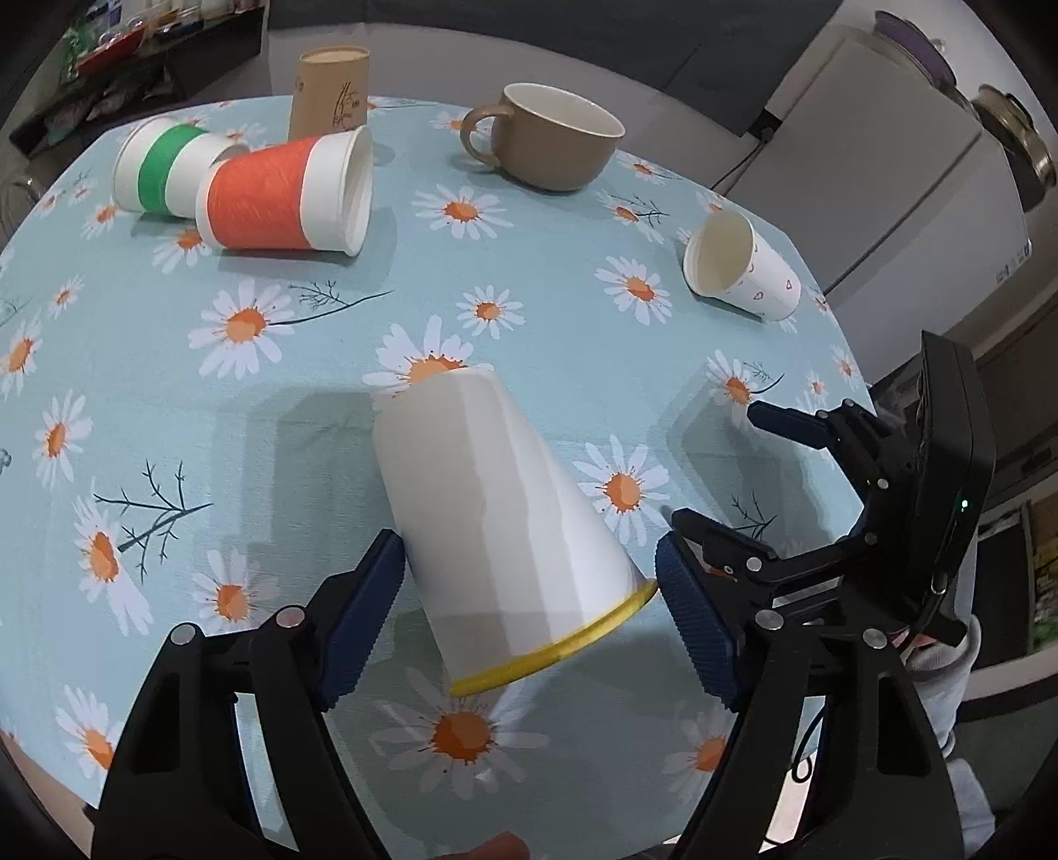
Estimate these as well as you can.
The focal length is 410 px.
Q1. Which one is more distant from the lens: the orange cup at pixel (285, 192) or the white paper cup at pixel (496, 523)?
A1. orange cup

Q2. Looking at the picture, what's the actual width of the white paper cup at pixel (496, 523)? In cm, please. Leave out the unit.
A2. 5

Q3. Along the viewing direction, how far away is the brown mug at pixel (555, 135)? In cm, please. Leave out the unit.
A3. 22

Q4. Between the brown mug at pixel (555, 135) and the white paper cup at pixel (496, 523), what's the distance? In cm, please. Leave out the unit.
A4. 26

